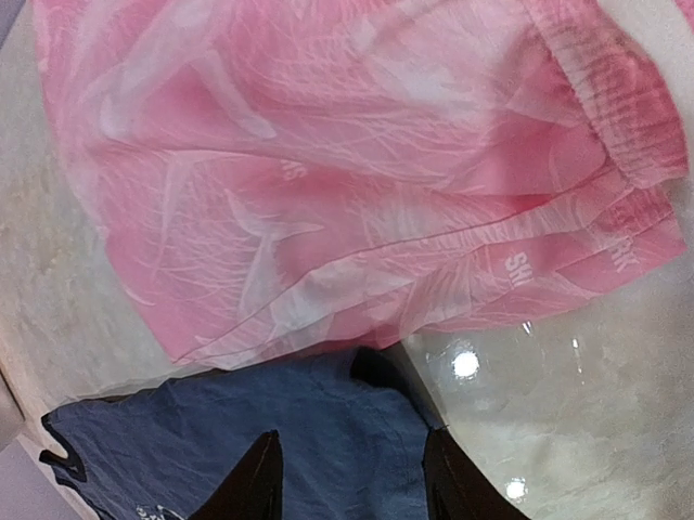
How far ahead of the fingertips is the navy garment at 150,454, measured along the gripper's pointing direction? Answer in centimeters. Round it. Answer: Ignoring sideways offset, the navy garment at 150,454 is ahead of the fingertips along the approach axis by 10 centimeters.
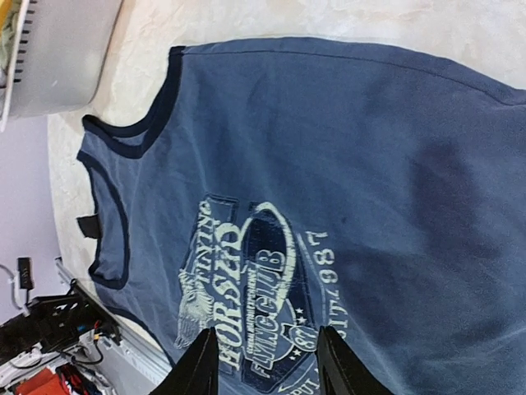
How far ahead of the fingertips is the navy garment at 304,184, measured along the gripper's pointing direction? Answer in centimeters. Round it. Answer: Ignoring sideways offset, the navy garment at 304,184 is ahead of the fingertips along the approach axis by 14 centimeters.
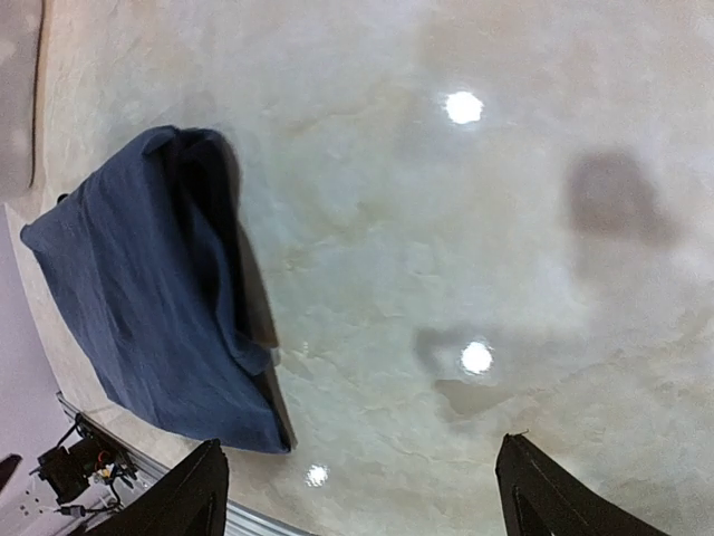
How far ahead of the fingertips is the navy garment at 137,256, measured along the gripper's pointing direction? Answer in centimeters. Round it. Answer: Ignoring sideways offset, the navy garment at 137,256 is ahead of the fingertips along the approach axis by 14 centimeters.
